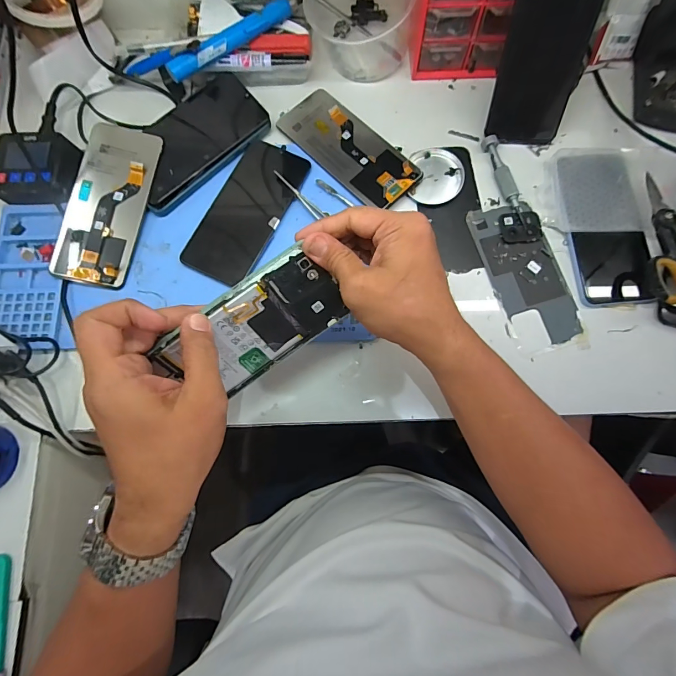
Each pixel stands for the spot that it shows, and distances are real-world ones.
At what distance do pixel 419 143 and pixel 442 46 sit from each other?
103 millimetres

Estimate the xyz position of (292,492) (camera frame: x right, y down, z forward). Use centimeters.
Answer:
(-5.4, 19.2, 48.9)

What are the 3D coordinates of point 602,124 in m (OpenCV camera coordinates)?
(0.310, -0.250, 0.402)

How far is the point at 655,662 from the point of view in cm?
22.4

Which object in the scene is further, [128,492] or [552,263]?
[552,263]

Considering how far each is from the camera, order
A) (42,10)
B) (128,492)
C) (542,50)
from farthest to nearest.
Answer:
(42,10), (542,50), (128,492)

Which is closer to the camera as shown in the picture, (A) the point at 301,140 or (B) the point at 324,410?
(B) the point at 324,410

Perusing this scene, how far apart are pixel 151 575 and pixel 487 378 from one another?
0.829 feet

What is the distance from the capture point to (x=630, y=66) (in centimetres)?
40.8

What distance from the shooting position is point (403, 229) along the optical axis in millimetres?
244

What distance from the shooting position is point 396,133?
0.412 meters

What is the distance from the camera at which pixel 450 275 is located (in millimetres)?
377

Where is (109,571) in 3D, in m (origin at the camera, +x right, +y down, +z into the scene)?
(-0.136, 0.140, 0.244)

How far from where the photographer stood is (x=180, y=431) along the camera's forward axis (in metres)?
0.234

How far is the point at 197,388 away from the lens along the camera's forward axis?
24.5 cm

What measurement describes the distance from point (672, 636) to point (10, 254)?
62.0 centimetres

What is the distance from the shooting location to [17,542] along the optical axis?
35.5cm

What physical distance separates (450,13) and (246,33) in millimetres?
214

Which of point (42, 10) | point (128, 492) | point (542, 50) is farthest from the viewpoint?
point (42, 10)

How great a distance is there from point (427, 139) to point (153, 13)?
1.165 feet

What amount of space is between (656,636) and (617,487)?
8.6cm

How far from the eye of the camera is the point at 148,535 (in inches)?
9.45

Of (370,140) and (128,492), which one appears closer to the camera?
(128,492)
